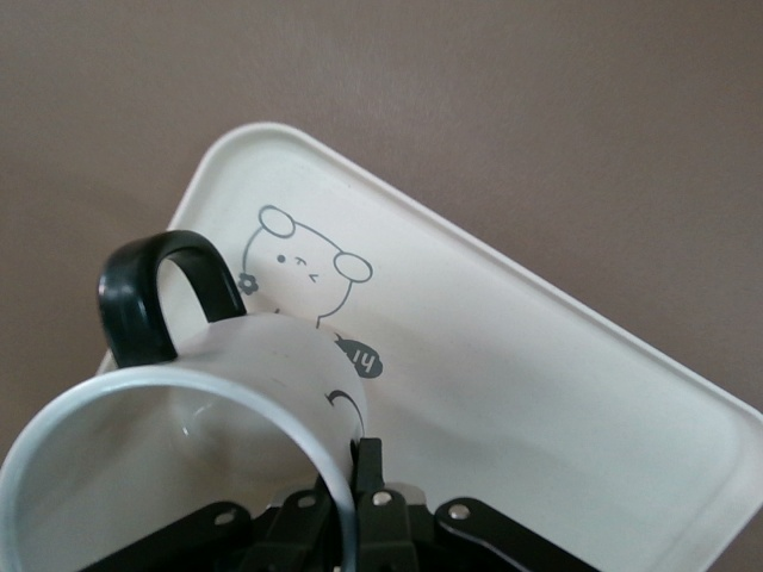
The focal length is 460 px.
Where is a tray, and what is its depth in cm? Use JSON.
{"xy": [513, 399], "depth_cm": 22.7}
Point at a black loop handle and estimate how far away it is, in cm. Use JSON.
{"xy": [138, 339], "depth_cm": 12.5}
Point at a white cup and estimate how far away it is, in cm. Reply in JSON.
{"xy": [236, 420], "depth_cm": 19.8}
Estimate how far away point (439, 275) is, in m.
0.218
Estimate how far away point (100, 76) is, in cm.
21.1
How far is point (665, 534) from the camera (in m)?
0.235
